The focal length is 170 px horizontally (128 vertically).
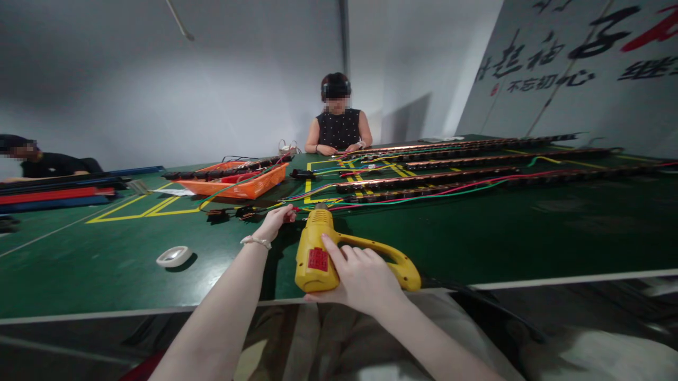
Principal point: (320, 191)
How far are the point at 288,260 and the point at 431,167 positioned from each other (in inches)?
27.98

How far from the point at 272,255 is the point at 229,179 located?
459 mm

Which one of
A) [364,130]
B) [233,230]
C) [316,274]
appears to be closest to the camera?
[316,274]

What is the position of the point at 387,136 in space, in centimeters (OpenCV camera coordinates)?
(107.7, -117.5, 273.3)

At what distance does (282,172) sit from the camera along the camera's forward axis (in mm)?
722

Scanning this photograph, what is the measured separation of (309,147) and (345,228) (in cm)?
102.7

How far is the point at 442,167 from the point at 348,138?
2.458 feet

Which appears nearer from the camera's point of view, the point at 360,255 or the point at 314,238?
the point at 360,255

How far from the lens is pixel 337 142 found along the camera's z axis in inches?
50.39

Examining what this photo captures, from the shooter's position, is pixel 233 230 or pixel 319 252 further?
pixel 233 230

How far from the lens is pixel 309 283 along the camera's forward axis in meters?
0.23

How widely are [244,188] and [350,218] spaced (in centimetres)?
37.4

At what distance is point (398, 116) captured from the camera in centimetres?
259.4

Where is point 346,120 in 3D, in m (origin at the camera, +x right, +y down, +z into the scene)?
(0.188, -0.678, 1.230)

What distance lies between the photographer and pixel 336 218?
45.0 cm

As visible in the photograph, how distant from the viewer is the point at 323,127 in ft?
4.08

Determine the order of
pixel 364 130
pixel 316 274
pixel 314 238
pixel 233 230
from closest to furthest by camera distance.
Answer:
pixel 316 274 < pixel 314 238 < pixel 233 230 < pixel 364 130

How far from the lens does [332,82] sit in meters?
0.98

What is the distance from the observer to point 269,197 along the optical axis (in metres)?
0.61

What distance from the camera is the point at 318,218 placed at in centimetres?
35.4

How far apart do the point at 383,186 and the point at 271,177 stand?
0.42m

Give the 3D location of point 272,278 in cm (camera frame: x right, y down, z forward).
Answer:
(-8.5, 20.6, 30.0)

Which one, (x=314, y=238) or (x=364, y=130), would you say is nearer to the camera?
(x=314, y=238)
